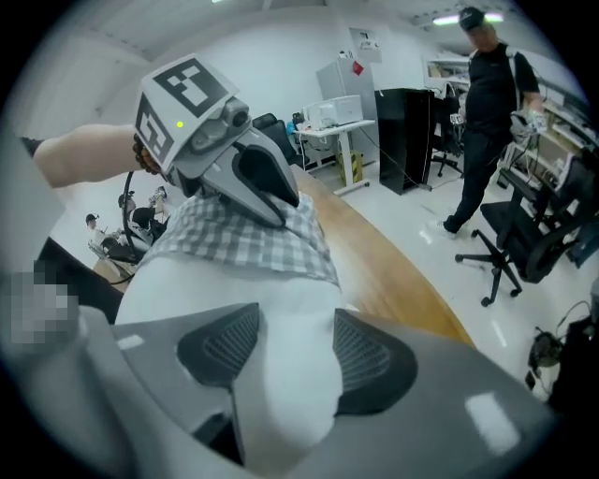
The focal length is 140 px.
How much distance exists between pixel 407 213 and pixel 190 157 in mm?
1445

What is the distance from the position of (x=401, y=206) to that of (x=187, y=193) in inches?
59.39

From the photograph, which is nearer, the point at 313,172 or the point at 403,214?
the point at 403,214

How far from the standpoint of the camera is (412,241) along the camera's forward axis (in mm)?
906

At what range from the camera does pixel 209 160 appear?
118 mm

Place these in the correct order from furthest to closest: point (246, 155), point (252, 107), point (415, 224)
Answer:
point (252, 107), point (415, 224), point (246, 155)

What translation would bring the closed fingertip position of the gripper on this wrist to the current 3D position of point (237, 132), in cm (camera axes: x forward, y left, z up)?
(3.0, 6.2, 16.9)

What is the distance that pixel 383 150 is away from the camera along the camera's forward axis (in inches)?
46.02

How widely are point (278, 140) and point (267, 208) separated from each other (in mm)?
1867

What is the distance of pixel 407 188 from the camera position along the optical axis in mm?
1224

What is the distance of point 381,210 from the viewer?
1.204m

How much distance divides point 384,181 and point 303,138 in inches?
39.57

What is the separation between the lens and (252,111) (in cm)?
144.8

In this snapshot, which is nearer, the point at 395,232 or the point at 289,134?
the point at 395,232

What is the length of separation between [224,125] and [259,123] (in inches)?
75.09

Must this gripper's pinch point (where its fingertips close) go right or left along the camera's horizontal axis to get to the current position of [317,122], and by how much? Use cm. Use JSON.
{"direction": "right", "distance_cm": 18.1}

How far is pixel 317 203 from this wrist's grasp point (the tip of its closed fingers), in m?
0.371

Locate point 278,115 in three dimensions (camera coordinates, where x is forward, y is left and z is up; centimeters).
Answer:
(154.1, 25.0, 154.0)

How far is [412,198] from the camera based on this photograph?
1.170 m

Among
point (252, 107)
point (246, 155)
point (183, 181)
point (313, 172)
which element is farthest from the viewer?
point (313, 172)

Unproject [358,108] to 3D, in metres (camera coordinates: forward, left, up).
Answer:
(0.960, -0.534, 1.109)

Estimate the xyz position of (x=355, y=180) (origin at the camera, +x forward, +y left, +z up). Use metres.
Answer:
(1.520, -0.652, 0.621)

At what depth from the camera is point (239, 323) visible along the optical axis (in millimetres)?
84

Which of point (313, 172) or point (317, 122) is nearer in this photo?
point (317, 122)

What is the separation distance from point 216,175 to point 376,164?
2.217m

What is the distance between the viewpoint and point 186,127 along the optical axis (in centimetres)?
7.9
